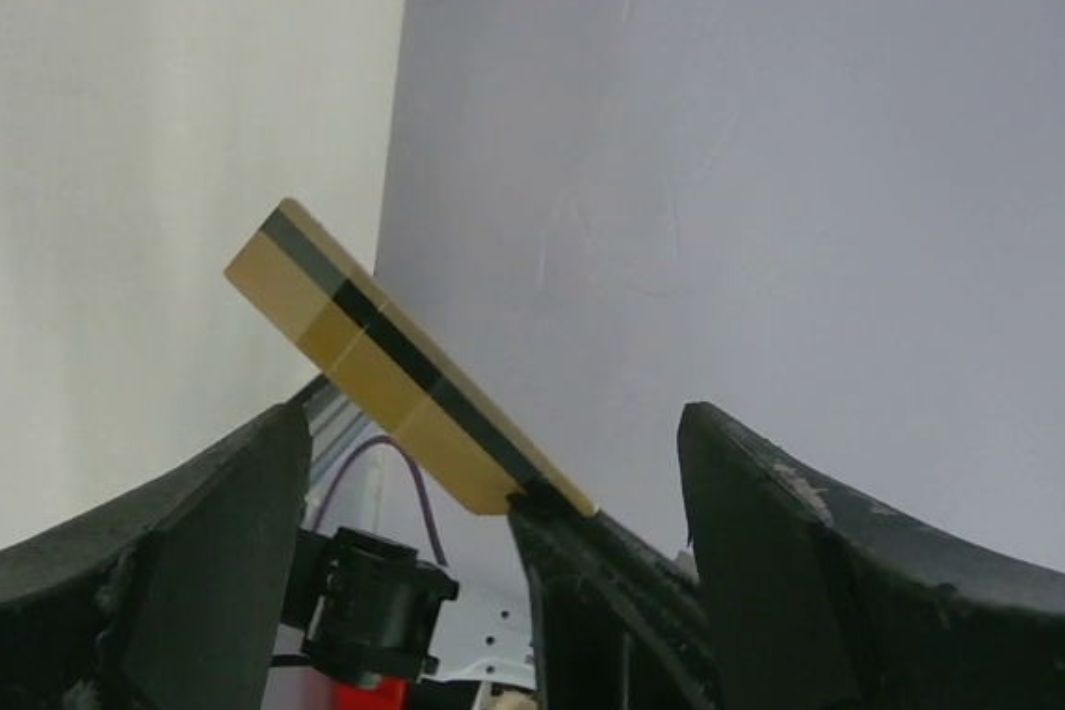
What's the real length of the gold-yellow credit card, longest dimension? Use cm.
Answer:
7.6
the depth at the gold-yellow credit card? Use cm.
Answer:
15.7
